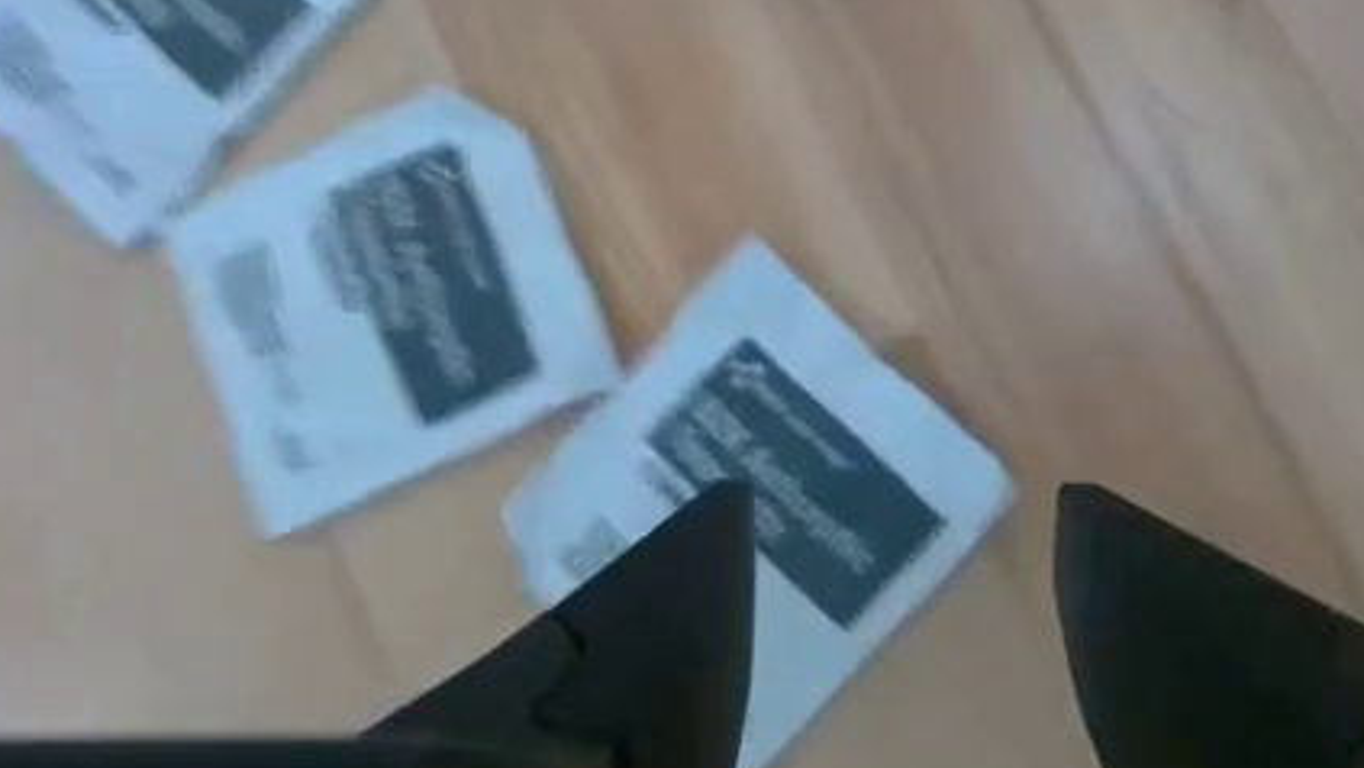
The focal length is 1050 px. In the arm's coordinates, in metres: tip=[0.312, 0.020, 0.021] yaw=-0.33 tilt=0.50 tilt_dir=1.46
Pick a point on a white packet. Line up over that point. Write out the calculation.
White packet: at (778, 469)
Where the gripper would land: (920, 511)
Offset right in the picture ≈ -0.019 m
Offset up in the picture ≈ 0.005 m
Picture right, in the arm's axes = (cos(yaw), sin(yaw)) = (cos(-0.33), sin(-0.33)) = (0.946, -0.324)
Picture up, in the arm's axes = (-sin(yaw), cos(yaw)) = (0.324, 0.946)
Move = offset right × picture right + offset up × picture up = -0.019 × (0.946, -0.324) + 0.005 × (0.324, 0.946) = (-0.016, 0.011) m
Goal = tip + move = (0.312, 0.020) + (-0.016, 0.011) = (0.296, 0.031) m
Length of the move = √((-0.016)² + 0.011²) = 0.019 m
Lined up before moving (within 0.02 m)? 0.019 < 0.02, so yes
